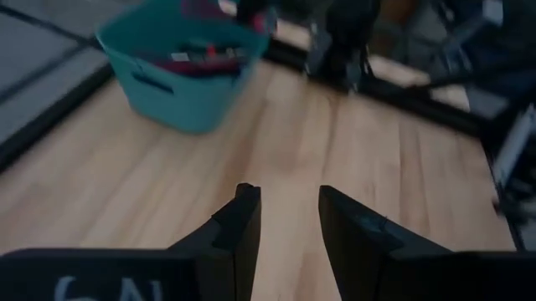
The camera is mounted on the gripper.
Given the gripper's current pointing direction, how far ahead of the fingertips is the teal bin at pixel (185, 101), in cm?
=> 26.4 cm
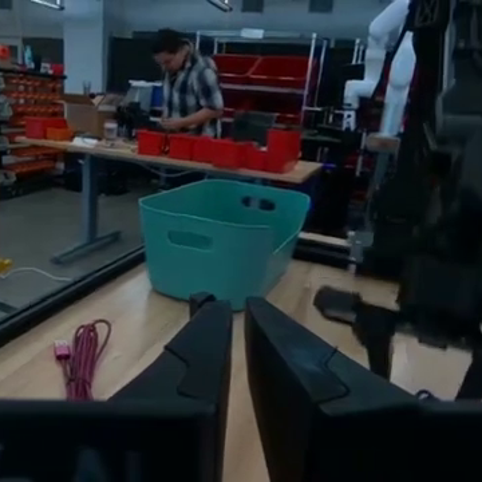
Given the gripper's current pointing direction, how far ahead of the fingertips is the teal bin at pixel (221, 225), in cm?
=> 38.2 cm
